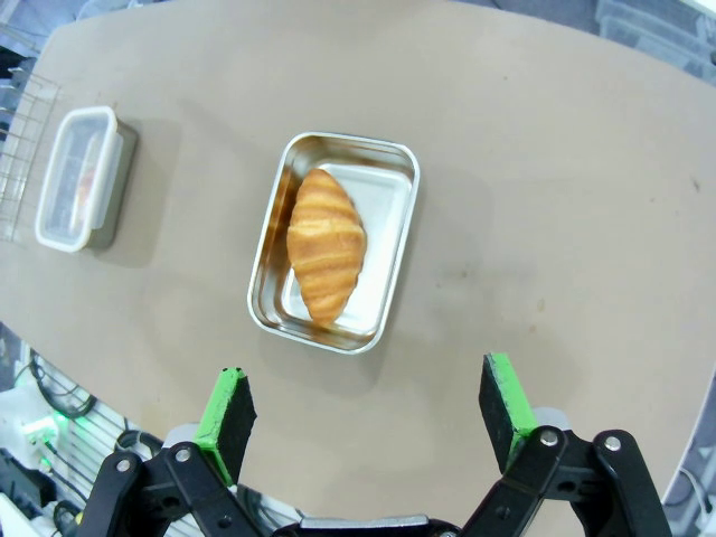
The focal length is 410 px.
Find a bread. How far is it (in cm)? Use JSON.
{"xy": [327, 235], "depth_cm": 35.1}
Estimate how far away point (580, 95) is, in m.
0.347
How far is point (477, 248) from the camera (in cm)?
36.8
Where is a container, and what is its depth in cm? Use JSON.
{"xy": [87, 168], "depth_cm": 49.0}
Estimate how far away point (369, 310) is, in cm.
38.4
